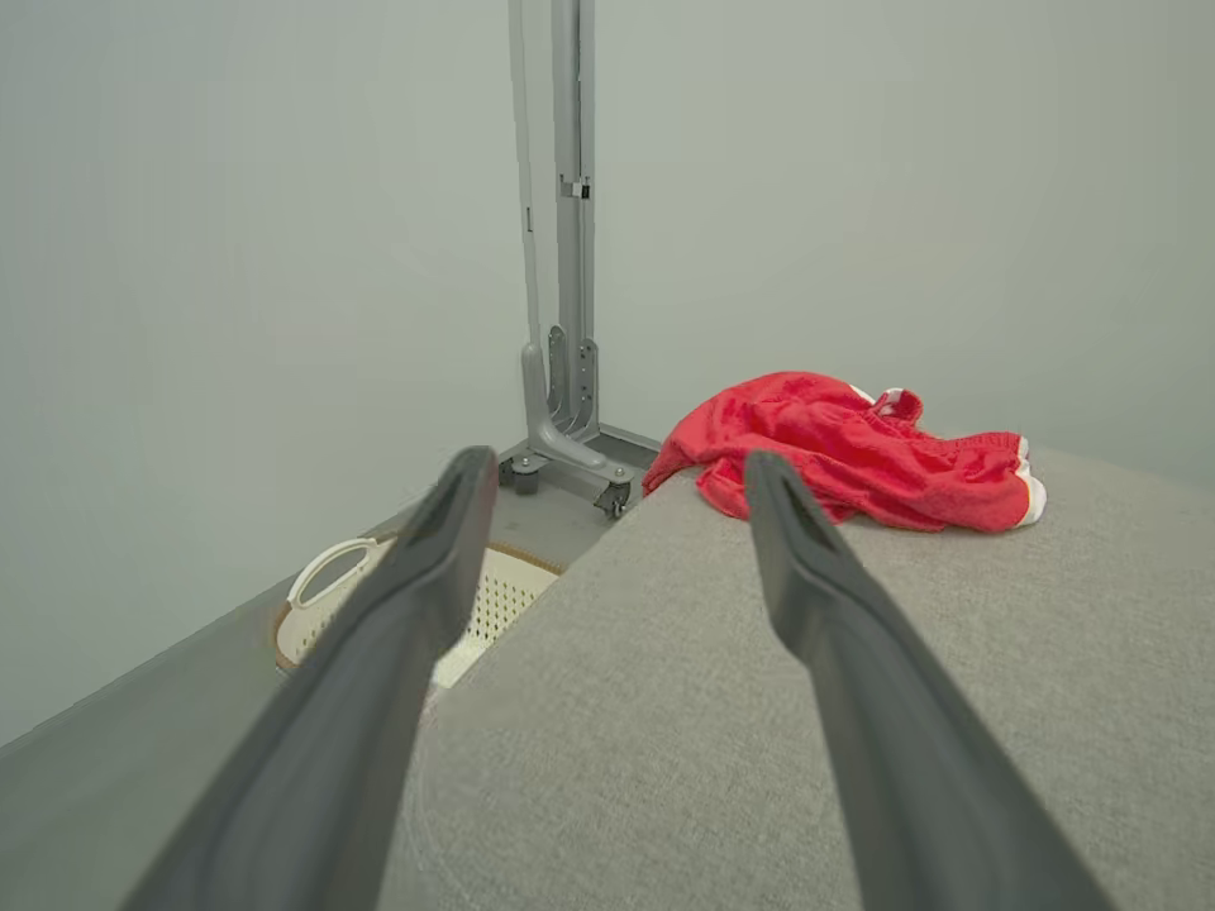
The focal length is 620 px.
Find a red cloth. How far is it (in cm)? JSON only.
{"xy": [929, 482], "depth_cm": 35.0}
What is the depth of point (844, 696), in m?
0.067
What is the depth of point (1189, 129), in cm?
55.8
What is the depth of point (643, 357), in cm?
103.4
